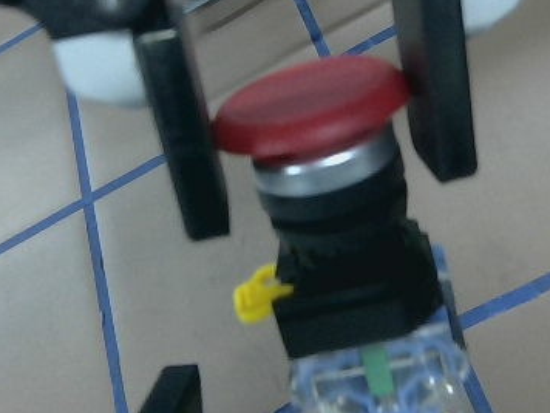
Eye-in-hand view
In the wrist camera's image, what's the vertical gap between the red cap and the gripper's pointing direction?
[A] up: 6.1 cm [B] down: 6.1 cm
A
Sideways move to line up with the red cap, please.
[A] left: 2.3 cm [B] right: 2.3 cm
A
